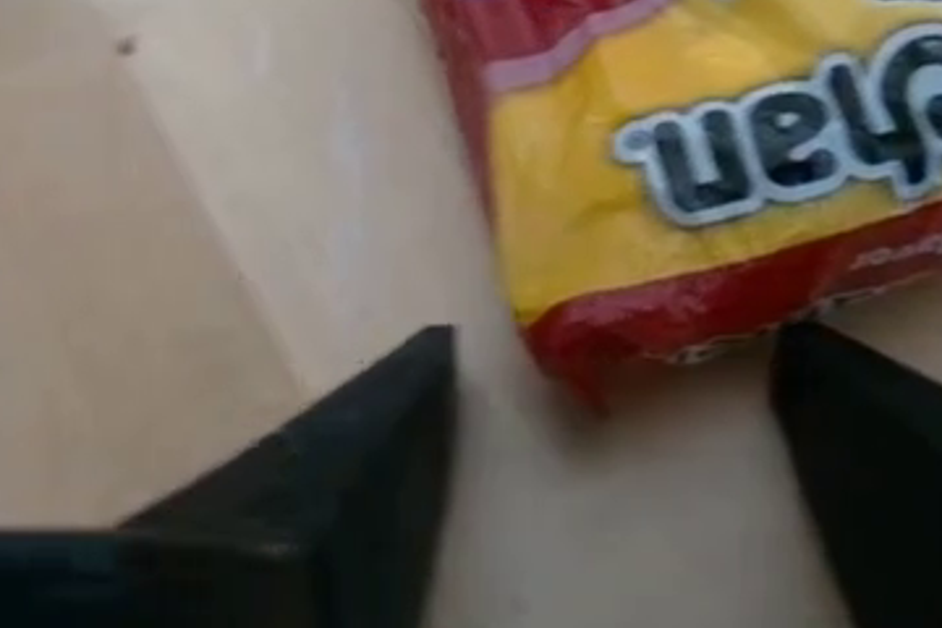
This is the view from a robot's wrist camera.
- Give me the side offset to the packet at (x=864, y=14), measured from the fingertips. (in inches) Tell me briefly.
- Just about 1 inch right.
